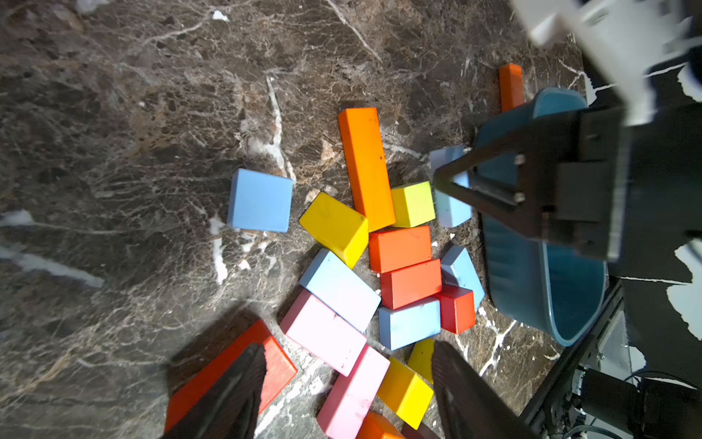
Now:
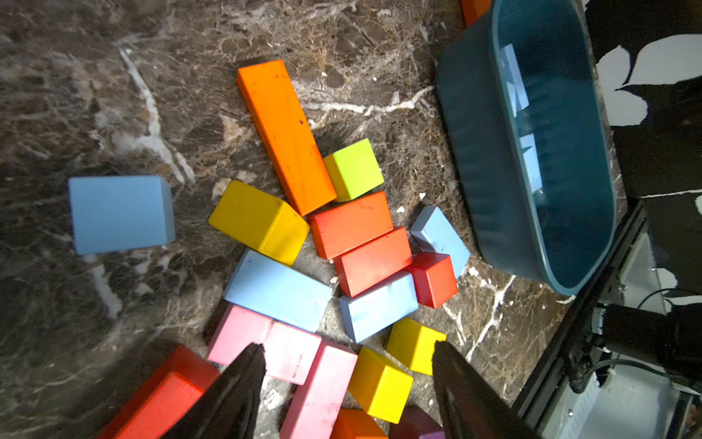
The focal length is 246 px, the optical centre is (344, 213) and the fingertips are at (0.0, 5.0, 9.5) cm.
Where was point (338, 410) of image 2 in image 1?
[368, 407]
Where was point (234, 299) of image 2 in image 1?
[312, 289]
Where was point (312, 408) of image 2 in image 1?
[350, 399]
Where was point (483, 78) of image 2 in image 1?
[519, 153]
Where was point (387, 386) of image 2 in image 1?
[414, 392]
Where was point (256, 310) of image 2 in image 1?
[326, 302]
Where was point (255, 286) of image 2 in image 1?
[327, 282]
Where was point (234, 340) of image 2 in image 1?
[306, 323]
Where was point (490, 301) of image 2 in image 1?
[492, 341]
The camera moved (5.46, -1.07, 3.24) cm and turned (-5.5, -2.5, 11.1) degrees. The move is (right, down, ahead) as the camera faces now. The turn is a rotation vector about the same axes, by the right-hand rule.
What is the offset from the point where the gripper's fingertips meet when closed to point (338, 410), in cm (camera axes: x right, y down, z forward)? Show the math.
In image 1: (368, 407)
Lens distortion: small
Without the rotation = (368, 407) rotated by (5.5, 2.5, -11.1) degrees = (410, 364)
Parallax in x = 410 − 338 = 72 px
Pixels from centre = 410 − 344 = 66 px
Depth = (focal length × move right − pixels from centre × move ahead) ÷ parallax = (246 × 5.46 − 66 × 3.24) ÷ 72 = (1343.16 − 213.84) ÷ 72 = 1129.32 ÷ 72 = 15.7 cm
Right of the camera ≈ -0.4 cm
Down from the camera ≈ 11.8 cm
From the fingertips = (right, down, depth) − fingertips = (-0.4, 11.8, 15.7) − (0.0, 5.0, 9.5) = (-0.4, 6.8, 6.2) cm
Between the fingers? no
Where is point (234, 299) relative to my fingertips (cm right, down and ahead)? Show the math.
In image 1: (312, 289)
Lens distortion: small
Without the rotation = (312, 289) rotated by (5.5, 2.5, -11.1) degrees = (336, 267)
Parallax in x = 336 − 234 = 102 px
Pixels from centre = 336 − 344 = -8 px
Depth = (focal length × move right − pixels from centre × move ahead) ÷ parallax = (246 × 5.46 − (-8) × 3.24) ÷ 102 = (1343.16 − (-25.92)) ÷ 102 = 1369.08 ÷ 102 = 13.4 cm
Right of the camera ≈ -6.0 cm
Down from the camera ≈ 4.4 cm
From the fingertips = (right, down, depth) − fingertips = (-6.0, 4.4, 13.4) − (0.0, 5.0, 9.5) = (-6.0, -0.6, 3.9) cm
Between the fingers? no
